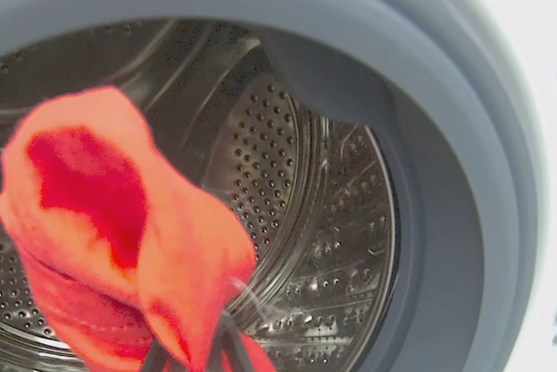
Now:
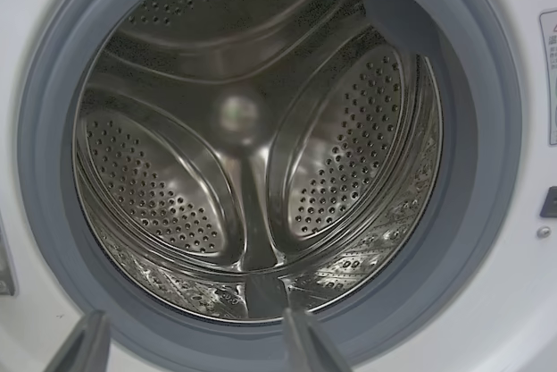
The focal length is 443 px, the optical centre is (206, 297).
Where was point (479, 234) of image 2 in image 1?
[489, 361]
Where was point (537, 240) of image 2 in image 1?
[555, 348]
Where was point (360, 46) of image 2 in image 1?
[236, 80]
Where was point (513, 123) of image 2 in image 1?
[528, 223]
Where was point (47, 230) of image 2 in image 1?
out of view
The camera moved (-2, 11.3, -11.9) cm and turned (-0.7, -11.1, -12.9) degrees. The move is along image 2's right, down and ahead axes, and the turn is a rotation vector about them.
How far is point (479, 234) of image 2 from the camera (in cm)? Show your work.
In image 1: (489, 361)
Lens distortion: small
With the camera's turn undone = (489, 361) rotated by (0.7, 11.1, 12.9) degrees = (601, 447)
Disparity in y = 447 - 234 = 213 px
Pixels from centre = 447 - 297 = 150 px
Depth = (focal length · move down - pixels from centre · move ahead) / disparity = (443 · 11.3 - 150 · (-11.9)) / 213 = (5005.9 - (-1785)) / 213 = 6790.9 / 213 = 31.9 cm
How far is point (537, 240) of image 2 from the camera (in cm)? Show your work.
In image 1: (555, 348)
Lens distortion: too large to triangulate
Depth ≈ 31.7 cm
